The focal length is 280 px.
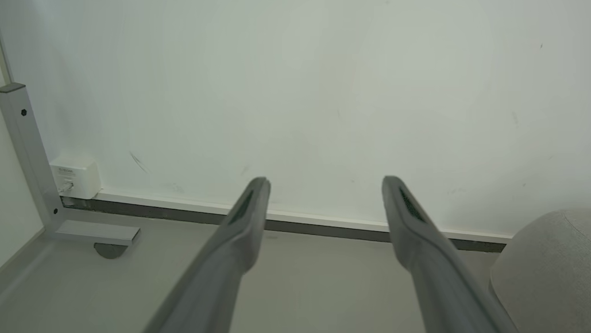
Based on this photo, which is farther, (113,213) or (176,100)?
(113,213)

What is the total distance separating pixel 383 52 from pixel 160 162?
588 mm

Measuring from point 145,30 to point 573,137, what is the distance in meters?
1.04

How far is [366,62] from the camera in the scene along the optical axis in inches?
22.94

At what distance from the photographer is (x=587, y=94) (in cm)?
58.5

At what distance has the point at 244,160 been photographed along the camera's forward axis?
711 mm

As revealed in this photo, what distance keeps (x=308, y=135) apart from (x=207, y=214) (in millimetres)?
361

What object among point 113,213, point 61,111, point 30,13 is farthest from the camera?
point 113,213

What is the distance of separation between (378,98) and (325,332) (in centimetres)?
52.1

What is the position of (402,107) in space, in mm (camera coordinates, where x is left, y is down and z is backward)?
(-249, -136, -629)

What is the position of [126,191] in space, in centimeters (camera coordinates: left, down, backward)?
(44.5, 6.7, -76.7)

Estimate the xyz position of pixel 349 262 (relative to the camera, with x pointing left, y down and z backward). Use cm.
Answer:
(-14.8, 26.2, -75.5)

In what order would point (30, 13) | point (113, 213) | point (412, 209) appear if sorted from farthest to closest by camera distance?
point (113, 213) > point (30, 13) > point (412, 209)

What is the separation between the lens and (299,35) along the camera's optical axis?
1.853 ft

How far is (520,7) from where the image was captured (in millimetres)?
512

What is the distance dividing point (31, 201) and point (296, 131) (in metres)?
0.56

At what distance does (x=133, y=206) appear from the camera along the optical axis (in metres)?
0.78

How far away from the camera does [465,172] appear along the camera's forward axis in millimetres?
707

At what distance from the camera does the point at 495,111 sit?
2.037 feet

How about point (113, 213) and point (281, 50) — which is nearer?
point (281, 50)

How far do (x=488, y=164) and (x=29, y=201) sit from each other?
1.05m

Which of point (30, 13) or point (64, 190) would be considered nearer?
point (30, 13)

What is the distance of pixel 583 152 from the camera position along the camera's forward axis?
659 millimetres
